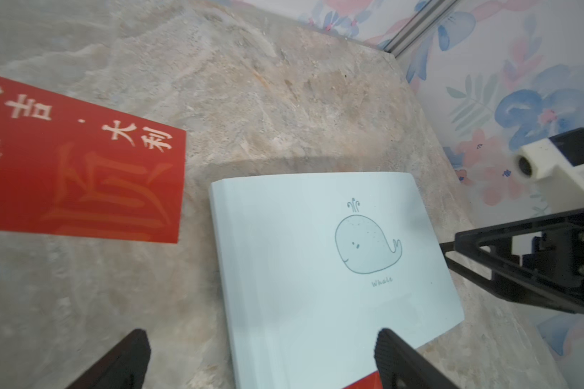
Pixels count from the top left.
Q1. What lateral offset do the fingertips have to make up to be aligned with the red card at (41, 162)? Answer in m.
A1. left: 0.133

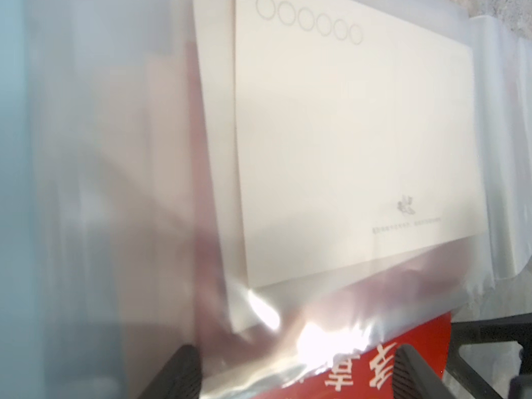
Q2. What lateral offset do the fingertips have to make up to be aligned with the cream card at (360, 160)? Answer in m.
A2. right: 0.023

